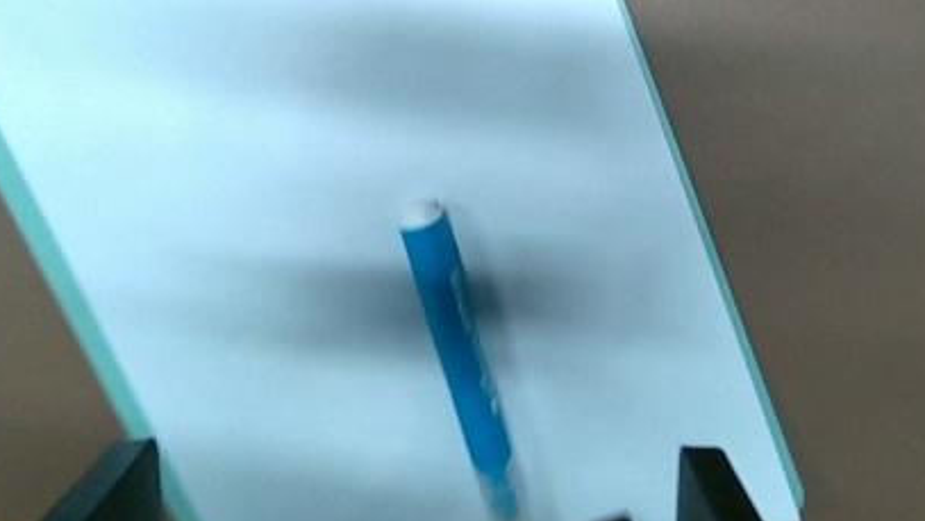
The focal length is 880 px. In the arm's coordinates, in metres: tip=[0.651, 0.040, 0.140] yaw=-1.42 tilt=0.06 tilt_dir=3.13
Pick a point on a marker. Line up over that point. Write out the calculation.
Marker: at (460, 360)
Where the gripper would land: (452, 258)
Offset right in the picture ~ 0.002 m
Offset up in the picture ~ -0.037 m
Picture right, in the arm's axes = (cos(yaw), sin(yaw)) = (cos(-1.42), sin(-1.42)) = (0.150, -0.989)
Picture up, in the arm's axes = (-sin(yaw), cos(yaw)) = (0.989, 0.150)
Move = offset right * picture right + offset up * picture up = 0.002 * (0.150, -0.989) + (-0.037) * (0.989, 0.150) = (-0.036, -0.008) m
New position = tip + move = (0.651, 0.040) + (-0.036, -0.008) = (0.615, 0.032) m
Distance to move = sqrt((-0.036)**2 + (-0.008)**2) = 0.037 m
Lined up to begin with (within 0.02 m)? 0.037 >= 0.02, so no
